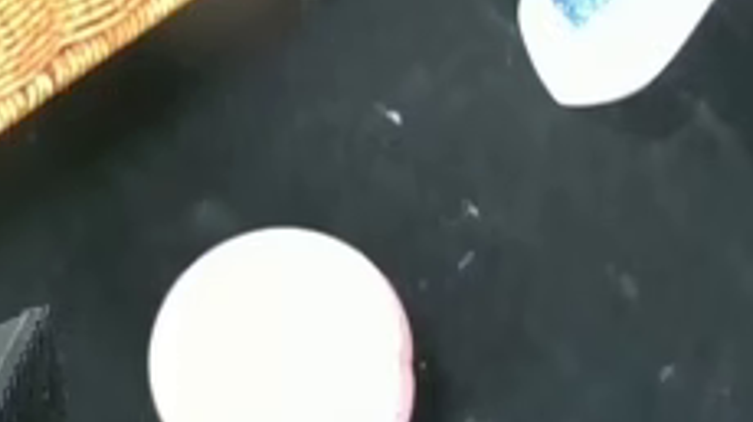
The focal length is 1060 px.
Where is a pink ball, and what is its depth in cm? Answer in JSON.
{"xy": [279, 354], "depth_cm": 25.4}
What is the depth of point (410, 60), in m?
0.32
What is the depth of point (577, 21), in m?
0.30
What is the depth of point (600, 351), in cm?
30.0
